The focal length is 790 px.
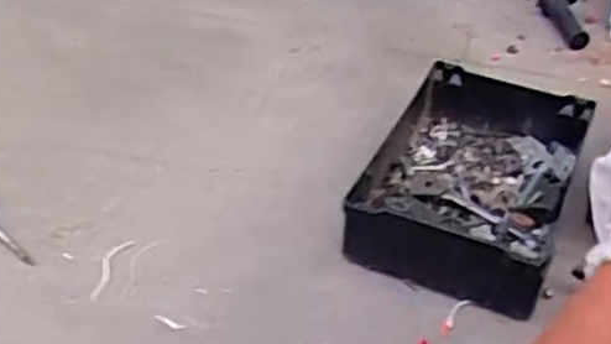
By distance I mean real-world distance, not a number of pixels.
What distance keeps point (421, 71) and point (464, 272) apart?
455 mm

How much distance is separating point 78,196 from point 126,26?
38.2 cm

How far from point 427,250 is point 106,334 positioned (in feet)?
1.07

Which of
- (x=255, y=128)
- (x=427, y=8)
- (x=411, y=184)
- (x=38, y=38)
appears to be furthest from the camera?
(x=427, y=8)

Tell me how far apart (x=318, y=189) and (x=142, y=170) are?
21.6 cm

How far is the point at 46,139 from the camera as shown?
0.97 m

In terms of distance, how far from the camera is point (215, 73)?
3.683ft

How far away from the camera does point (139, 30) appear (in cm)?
119.0

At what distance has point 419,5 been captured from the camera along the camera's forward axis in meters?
1.31

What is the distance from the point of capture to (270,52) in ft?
3.87

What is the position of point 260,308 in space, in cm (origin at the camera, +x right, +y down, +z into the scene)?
(-4.6, 13.8, 79.6)

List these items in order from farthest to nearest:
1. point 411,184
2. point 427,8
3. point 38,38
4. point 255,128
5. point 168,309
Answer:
1. point 427,8
2. point 38,38
3. point 255,128
4. point 411,184
5. point 168,309

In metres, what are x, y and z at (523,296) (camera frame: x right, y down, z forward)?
(0.213, 0.121, 0.771)

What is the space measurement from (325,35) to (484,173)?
39.5cm

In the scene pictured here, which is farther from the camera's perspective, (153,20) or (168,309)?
(153,20)

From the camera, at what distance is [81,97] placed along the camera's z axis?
1.04 m

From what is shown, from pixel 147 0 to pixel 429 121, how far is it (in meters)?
0.51

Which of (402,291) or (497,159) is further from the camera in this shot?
(497,159)

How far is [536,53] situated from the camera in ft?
3.94

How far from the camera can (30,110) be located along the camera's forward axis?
3.315 feet

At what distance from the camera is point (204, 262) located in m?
0.83

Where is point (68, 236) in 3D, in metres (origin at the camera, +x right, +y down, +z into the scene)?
(-0.259, 0.071, 0.856)
